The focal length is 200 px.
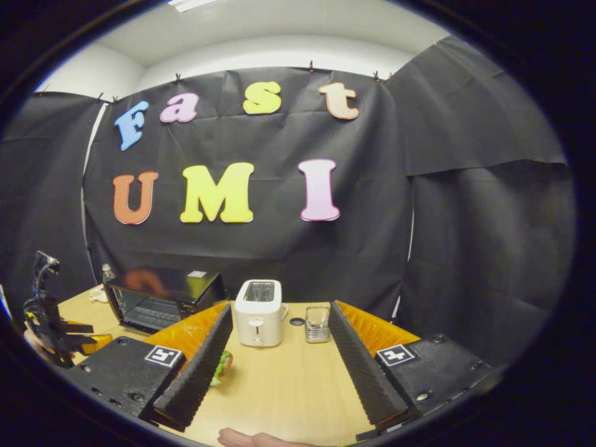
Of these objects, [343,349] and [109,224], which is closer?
[343,349]

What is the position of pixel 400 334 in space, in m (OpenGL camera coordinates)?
(0.062, -0.071, -0.087)

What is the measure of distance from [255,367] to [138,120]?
4.655 feet

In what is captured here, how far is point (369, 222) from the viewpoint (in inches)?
35.50

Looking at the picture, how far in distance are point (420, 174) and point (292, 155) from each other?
2.010 feet

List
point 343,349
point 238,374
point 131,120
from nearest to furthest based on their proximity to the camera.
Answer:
1. point 343,349
2. point 238,374
3. point 131,120

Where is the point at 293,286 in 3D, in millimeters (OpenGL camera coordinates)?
(-16, -337, -899)

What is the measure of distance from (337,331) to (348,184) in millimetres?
832

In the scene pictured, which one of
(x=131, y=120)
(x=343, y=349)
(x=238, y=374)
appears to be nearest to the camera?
(x=343, y=349)

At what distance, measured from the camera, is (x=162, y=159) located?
791 mm

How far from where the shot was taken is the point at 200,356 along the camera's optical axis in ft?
0.21

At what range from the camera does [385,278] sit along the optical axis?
3.005 feet

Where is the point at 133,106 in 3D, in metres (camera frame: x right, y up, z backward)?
(-0.973, 0.851, -0.688)

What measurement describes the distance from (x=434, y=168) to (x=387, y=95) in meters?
0.59

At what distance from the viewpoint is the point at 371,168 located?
2.901 ft

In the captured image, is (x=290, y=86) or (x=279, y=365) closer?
(x=279, y=365)

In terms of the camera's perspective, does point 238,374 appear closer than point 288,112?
Yes

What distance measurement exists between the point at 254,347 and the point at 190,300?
0.27 meters

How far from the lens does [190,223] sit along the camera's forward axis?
2.776ft

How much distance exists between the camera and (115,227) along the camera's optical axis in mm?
724

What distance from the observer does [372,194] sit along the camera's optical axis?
89.1cm

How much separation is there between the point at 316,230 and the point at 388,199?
39.5 cm

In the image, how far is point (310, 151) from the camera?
2.852 ft
